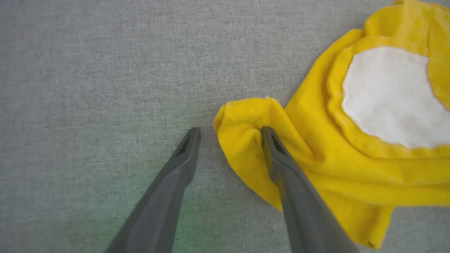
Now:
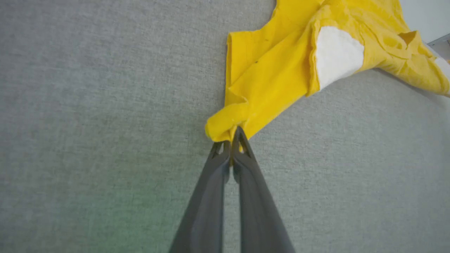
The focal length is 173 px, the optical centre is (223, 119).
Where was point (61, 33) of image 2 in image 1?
out of view
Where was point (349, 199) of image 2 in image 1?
out of view
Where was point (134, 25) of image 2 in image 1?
out of view
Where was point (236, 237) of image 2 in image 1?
out of view
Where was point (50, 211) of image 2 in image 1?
out of view
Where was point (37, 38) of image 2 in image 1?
out of view
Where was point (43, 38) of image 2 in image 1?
out of view
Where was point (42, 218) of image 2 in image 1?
out of view
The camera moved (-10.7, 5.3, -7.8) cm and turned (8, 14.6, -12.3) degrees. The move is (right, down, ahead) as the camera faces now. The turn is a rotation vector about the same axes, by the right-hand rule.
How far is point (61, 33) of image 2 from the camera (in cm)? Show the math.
In image 1: out of view, so can't triangulate
Depth by eye ≈ 10.5 cm
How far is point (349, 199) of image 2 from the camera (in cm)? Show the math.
In image 1: out of view, so can't triangulate
Depth by eye ≈ 16.0 cm
